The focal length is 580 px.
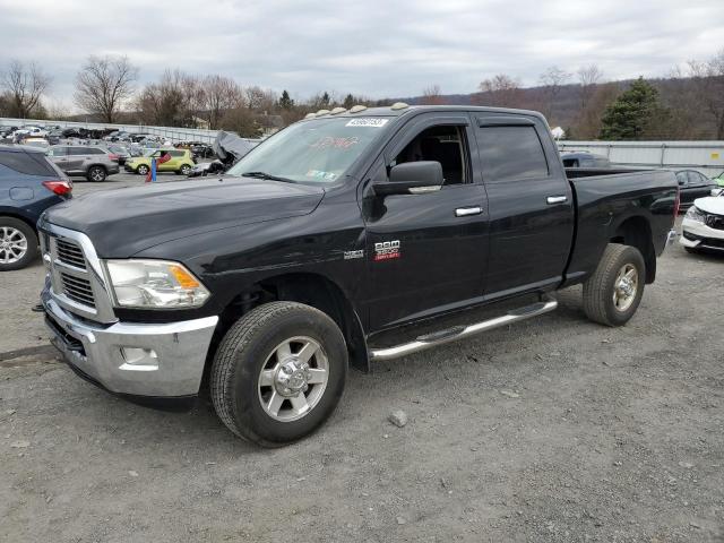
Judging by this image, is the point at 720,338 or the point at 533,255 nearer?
the point at 533,255

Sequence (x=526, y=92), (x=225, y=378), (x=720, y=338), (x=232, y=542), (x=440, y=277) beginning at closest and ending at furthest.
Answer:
(x=232, y=542) < (x=225, y=378) < (x=440, y=277) < (x=720, y=338) < (x=526, y=92)

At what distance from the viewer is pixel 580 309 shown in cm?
639

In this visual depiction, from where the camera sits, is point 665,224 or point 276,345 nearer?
point 276,345

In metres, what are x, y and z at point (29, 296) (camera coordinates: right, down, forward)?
(-3.76, 0.29, 6.55)

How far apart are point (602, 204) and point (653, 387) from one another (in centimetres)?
172

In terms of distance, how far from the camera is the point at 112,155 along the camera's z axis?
28422mm

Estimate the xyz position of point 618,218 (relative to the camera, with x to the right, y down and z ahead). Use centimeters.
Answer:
(243, -50, 548)

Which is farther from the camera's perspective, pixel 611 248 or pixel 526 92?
pixel 526 92

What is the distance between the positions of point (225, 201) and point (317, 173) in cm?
81

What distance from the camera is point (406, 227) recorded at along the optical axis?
12.4ft

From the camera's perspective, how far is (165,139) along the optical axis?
212 feet

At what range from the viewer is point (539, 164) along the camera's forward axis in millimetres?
4859

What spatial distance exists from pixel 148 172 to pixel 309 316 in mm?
32562

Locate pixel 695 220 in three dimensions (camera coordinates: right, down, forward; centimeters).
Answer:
(590, -91, 1026)

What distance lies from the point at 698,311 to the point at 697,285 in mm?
1617

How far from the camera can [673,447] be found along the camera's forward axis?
352cm

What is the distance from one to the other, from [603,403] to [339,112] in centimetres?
296

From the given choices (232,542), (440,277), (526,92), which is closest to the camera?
(232,542)

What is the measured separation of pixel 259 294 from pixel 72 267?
1.04 m

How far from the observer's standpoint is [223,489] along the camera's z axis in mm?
3035

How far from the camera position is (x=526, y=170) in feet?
15.5

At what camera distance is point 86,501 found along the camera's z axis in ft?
9.52
